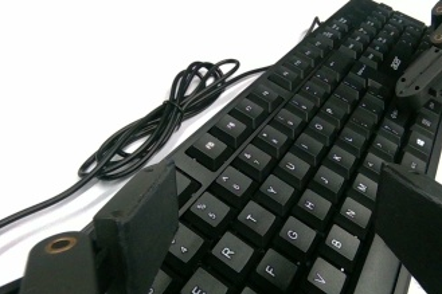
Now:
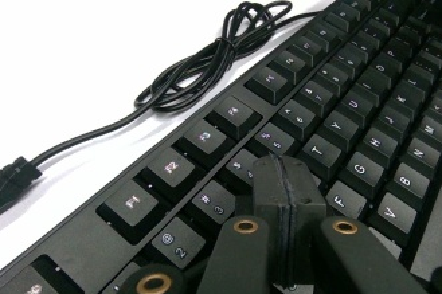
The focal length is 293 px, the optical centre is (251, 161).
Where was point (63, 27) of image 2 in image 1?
[12, 92]
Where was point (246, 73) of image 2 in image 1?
[189, 138]
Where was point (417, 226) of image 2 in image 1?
[346, 290]
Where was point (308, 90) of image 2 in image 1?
[246, 155]
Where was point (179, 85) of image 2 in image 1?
[125, 150]
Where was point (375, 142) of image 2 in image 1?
[309, 205]
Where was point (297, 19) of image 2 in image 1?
[247, 75]
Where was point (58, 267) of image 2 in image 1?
out of view
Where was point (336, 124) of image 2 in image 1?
[272, 188]
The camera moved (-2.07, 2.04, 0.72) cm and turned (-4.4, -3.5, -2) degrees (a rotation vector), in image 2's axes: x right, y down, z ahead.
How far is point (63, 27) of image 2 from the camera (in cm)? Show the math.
In image 1: (12, 92)
Lens distortion: small
With the camera's turn undone = (12, 92) rotated by (4.4, 3.5, 2) degrees = (39, 64)
Parallax in y = 64 - 27 = 37 px
Pixels from centre = 64 - 161 = -97 px
Depth = (focal length * move down - pixels from centre * move ahead) / parallax = (293 * 2.04 - (-97) * 0.72) / 37 = (597.72 - (-69.84)) / 37 = 667.56 / 37 = 18.0 cm
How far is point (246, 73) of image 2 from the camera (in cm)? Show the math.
In image 1: (189, 138)
Lens distortion: small
With the camera's turn undone = (189, 138) rotated by (4.4, 3.5, 2) degrees = (208, 114)
Parallax in y = 114 - 73 = 41 px
Pixels from centre = 114 - 161 = -47 px
Depth = (focal length * move down - pixels from centre * move ahead) / parallax = (293 * 2.04 - (-47) * 0.72) / 41 = (597.72 - (-33.84)) / 41 = 631.56 / 41 = 15.4 cm
